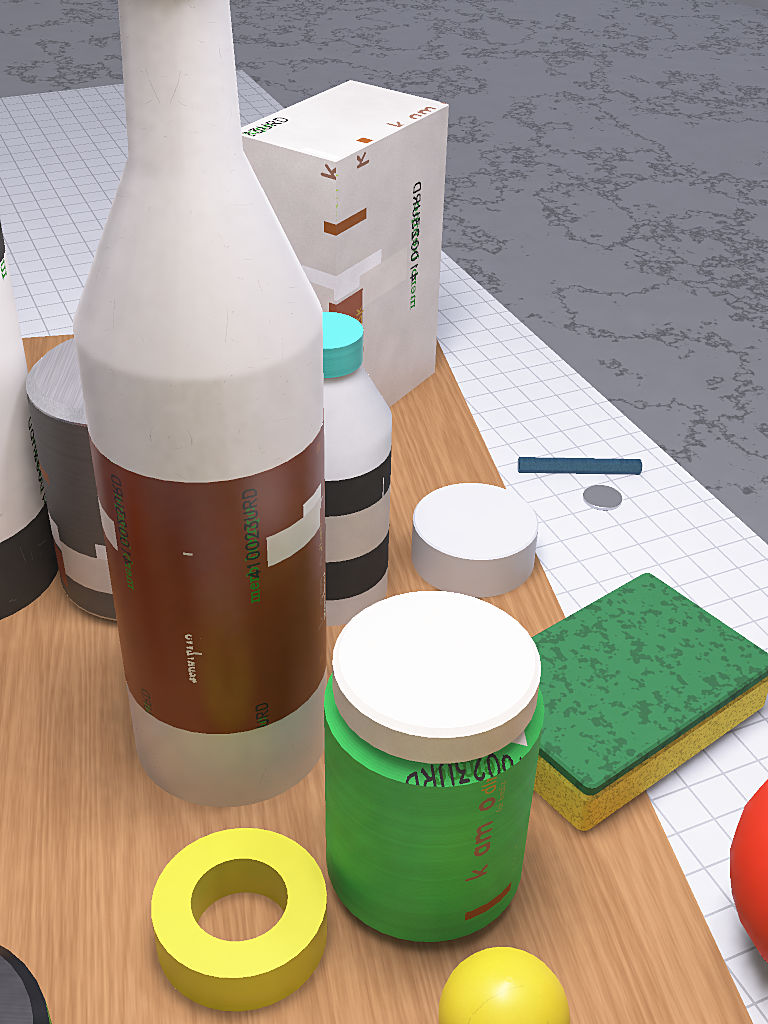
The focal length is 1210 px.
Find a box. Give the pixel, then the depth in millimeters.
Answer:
[364, 215], 587 millimeters

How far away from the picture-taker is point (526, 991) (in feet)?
1.163

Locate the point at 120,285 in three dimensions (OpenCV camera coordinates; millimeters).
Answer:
(-74, -64, 342)

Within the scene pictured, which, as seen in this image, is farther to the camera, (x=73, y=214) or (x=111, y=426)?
(x=73, y=214)

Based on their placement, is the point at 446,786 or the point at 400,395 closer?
the point at 446,786

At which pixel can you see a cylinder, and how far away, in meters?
(474, 539), 0.549 meters

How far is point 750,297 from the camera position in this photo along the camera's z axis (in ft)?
7.148

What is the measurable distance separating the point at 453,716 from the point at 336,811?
65 mm

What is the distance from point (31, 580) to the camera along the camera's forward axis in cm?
53.9

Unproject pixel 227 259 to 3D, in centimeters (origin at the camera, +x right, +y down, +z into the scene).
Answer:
(-4.4, -7.0, 33.8)

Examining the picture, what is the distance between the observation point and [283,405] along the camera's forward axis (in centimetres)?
36.1

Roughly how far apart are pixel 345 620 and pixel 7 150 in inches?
24.79

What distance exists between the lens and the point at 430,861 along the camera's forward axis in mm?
378

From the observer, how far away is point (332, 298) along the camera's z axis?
594 millimetres

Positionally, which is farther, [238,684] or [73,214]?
[73,214]

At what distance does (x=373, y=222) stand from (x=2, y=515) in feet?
0.750

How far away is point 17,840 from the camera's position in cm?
44.1

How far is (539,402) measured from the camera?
691mm

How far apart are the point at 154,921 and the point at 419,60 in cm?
315.6
